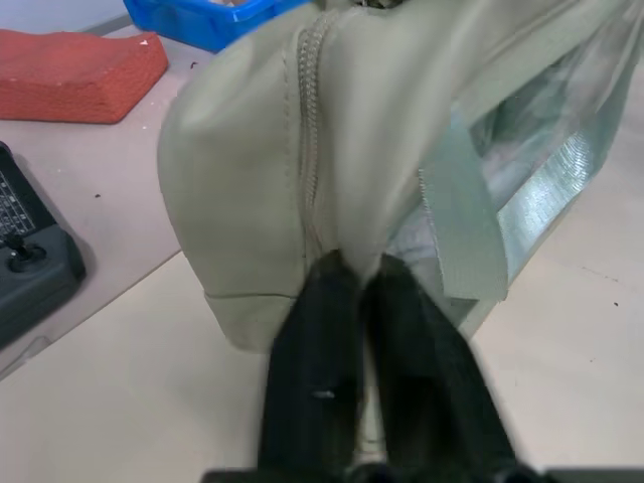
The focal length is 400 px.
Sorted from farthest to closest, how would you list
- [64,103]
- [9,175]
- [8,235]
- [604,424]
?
1. [64,103]
2. [9,175]
3. [8,235]
4. [604,424]

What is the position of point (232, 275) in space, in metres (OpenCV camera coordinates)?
(-0.028, 0.010, 0.125)

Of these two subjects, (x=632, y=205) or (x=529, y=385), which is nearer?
(x=529, y=385)

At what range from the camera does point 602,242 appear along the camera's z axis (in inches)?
9.57

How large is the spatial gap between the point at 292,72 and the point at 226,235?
0.048m

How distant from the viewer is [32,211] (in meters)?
0.270

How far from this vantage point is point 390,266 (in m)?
0.088

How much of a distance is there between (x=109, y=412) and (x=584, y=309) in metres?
0.258

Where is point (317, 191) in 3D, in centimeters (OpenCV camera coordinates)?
(-0.1, -1.3, 10.1)

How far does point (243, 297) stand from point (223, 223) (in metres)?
0.033

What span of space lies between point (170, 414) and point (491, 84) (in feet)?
0.653

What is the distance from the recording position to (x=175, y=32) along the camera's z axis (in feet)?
1.564

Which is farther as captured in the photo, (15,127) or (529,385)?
(15,127)

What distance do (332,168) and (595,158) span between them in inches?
7.59

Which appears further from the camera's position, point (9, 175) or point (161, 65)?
point (161, 65)

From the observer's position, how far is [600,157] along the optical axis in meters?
0.219

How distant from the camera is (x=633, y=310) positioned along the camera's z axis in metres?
0.213

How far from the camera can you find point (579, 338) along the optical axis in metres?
0.205

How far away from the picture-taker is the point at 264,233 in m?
0.113

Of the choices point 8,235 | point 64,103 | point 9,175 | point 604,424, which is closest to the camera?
point 604,424

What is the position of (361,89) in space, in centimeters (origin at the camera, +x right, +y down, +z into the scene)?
(0.9, -3.3, 8.5)

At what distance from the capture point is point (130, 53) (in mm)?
389

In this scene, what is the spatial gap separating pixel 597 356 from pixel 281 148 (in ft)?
0.649
